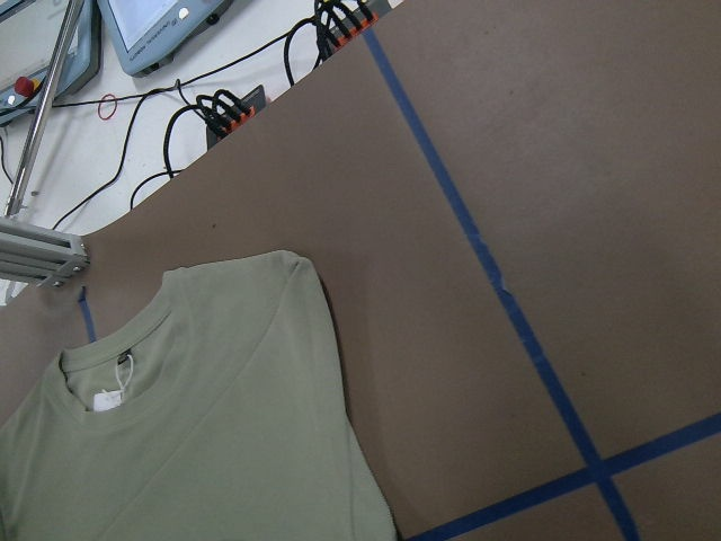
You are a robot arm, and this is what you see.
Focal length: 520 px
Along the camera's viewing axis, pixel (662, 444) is 12.6 inches out.
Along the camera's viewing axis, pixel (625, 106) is 14.4 inches out.
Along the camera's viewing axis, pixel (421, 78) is 17.3 inches out.
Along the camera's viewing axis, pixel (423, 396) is 15.3 inches out.
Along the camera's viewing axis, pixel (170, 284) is 20.4 inches out.
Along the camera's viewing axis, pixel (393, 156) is 17.2 inches out.
